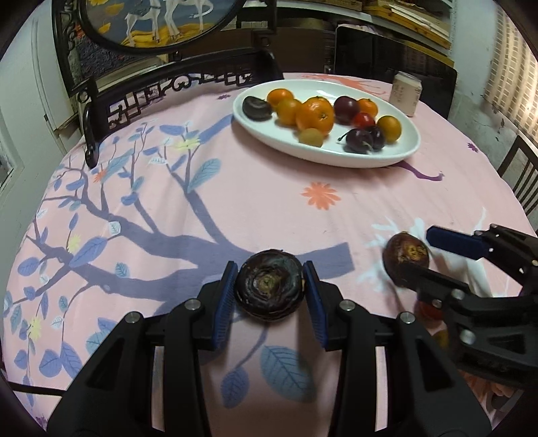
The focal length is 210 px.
When the white plate and the red tomato near x=363, y=120 are compared by distance to the camera, the closer is the red tomato.
Side to side, the width of the dark wrinkled round fruit near x=268, y=290 is about 3.7 cm.
As the crow flies, the white plate near x=296, y=85 to the dark wrinkled round fruit near x=268, y=290 is 34.7 cm.
